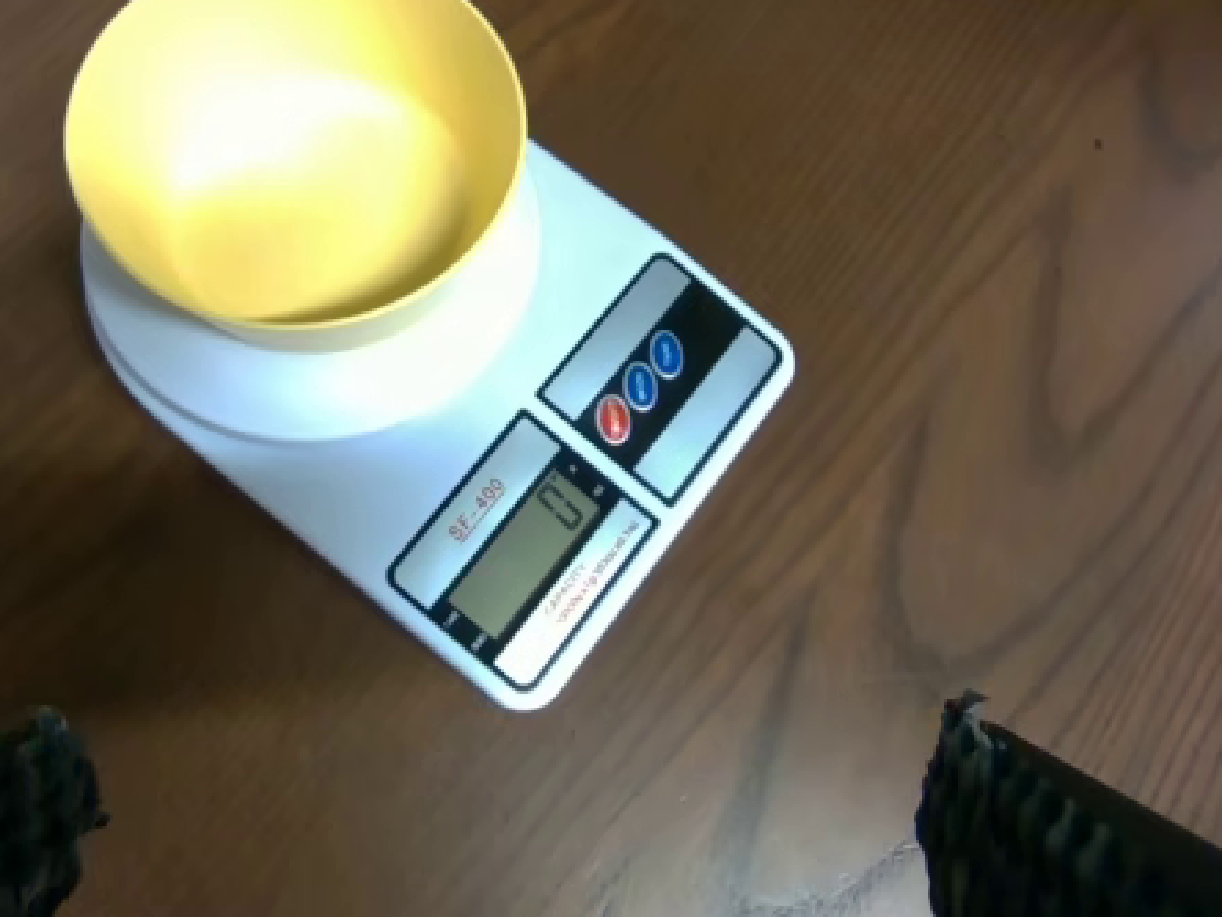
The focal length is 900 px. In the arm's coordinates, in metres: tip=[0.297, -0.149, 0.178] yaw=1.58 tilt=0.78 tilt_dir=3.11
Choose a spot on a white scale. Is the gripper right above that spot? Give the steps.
White scale: at (648, 373)
Spot straight below the gripper: (483, 763)
Gap right in the picture ~ 0.050 m
Gap up in the picture ~ 0.121 m
Picture right, in the arm's axes = (cos(yaw), sin(yaw)) = (cos(1.58), sin(1.58)) = (-0.009, 1.000)
Picture up, in the arm's axes = (-sin(yaw), cos(yaw)) = (-1.000, -0.009)
Move = gap right * picture right + gap up * picture up = 0.050 * (-0.009, 1.000) + 0.121 * (-1.000, -0.009) = (-0.121, 0.049) m
Target = tip + move = (0.297, -0.149) + (-0.121, 0.049) = (0.176, -0.100) m
Length of the move = sqrt((-0.121)**2 + 0.049**2) = 0.131 m
Lined up (within 0.02 m)? 0.131 >= 0.02, so no
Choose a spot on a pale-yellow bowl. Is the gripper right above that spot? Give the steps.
Pale-yellow bowl: at (295, 152)
Spot straight below the gripper: (483, 763)
Gap right in the picture ~ -0.063 m
Gap up in the picture ~ 0.181 m
Picture right, in the arm's axes = (cos(yaw), sin(yaw)) = (cos(1.58), sin(1.58)) = (-0.009, 1.000)
Picture up, in the arm's axes = (-sin(yaw), cos(yaw)) = (-1.000, -0.009)
Move = gap right * picture right + gap up * picture up = -0.063 * (-0.009, 1.000) + 0.181 * (-1.000, -0.009) = (-0.180, -0.065) m
Target = tip + move = (0.297, -0.149) + (-0.180, -0.065) = (0.117, -0.214) m
Length of the move = sqrt((-0.180)**2 + (-0.065)**2) = 0.191 m
Lined up (within 0.02 m)? 0.191 >= 0.02, so no
